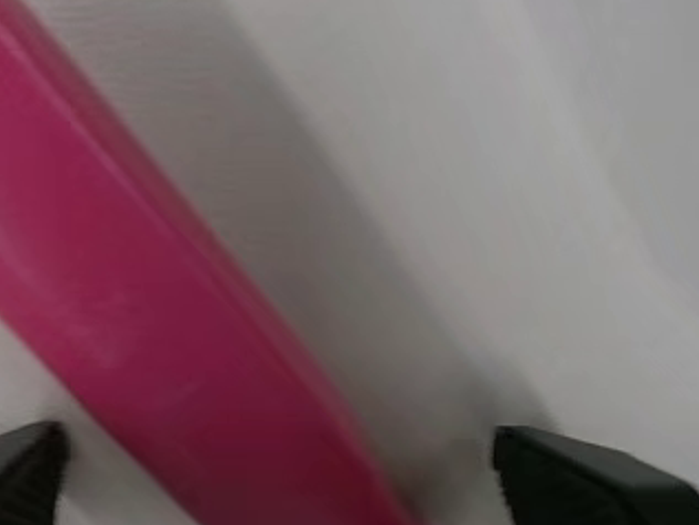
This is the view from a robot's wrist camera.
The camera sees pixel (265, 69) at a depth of 0.09 metres.
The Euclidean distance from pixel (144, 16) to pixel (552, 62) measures 0.04 metres.
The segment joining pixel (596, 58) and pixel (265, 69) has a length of 0.03 metres.
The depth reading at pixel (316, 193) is 0.10 metres.
